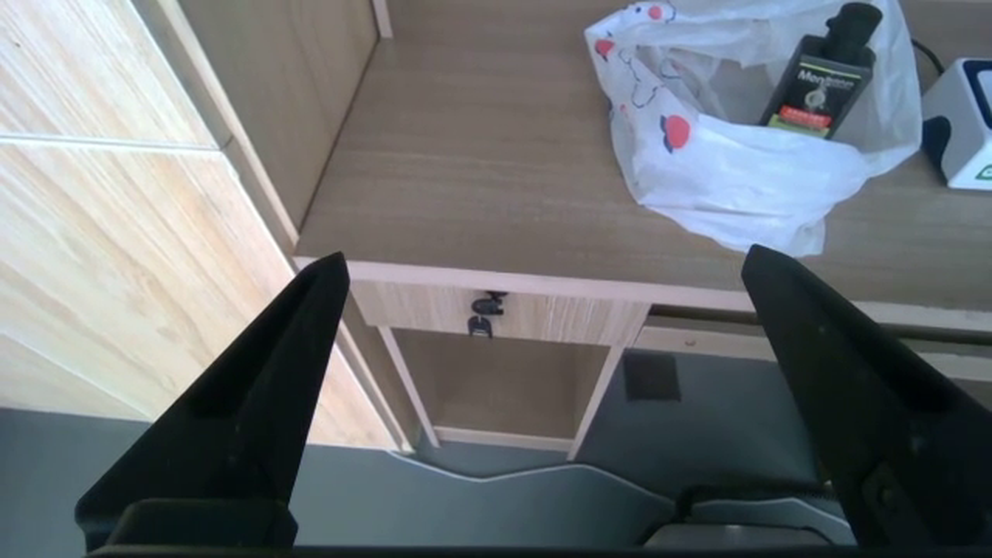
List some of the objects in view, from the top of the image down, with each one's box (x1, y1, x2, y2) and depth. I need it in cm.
1. white plastic bag: [584, 0, 921, 256], 52.2 cm
2. wooden cabinet: [0, 0, 415, 450], 35.3 cm
3. black bottle: [761, 3, 882, 140], 42.3 cm
4. white box: [922, 59, 992, 191], 45.5 cm
5. wooden cabinet: [352, 281, 648, 346], 50.0 cm

